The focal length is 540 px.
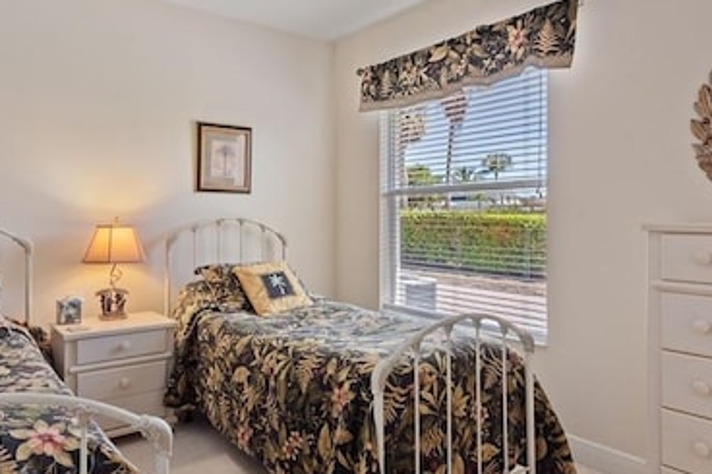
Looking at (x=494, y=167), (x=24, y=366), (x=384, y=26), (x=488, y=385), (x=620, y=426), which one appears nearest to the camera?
(x=24, y=366)

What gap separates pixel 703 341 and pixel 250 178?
268 cm

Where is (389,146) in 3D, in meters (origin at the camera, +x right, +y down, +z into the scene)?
(0.21, -0.66, 3.90)

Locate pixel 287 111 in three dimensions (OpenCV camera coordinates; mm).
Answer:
(-534, -942, 3935)

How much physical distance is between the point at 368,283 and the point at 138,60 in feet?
7.19

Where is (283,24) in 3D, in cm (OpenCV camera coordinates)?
(-54, -153, 378)

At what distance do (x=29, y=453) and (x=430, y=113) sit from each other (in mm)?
3071

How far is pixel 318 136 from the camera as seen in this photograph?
13.6ft

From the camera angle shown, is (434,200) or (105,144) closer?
(105,144)

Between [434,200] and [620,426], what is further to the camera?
[434,200]

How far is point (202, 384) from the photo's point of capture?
286cm

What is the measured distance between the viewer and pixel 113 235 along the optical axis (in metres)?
2.87

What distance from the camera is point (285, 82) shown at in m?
3.93

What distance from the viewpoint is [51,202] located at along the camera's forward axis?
2850mm

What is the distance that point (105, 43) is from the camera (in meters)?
3.03

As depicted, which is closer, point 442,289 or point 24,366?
point 24,366

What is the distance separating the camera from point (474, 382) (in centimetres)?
221

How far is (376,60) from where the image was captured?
389 cm

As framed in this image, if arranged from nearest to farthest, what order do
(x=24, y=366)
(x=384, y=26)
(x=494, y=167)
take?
(x=24, y=366), (x=494, y=167), (x=384, y=26)

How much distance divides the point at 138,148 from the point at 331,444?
2.21 metres

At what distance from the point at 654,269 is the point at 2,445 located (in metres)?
2.14

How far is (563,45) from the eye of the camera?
109 inches

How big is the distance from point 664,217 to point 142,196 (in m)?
2.76
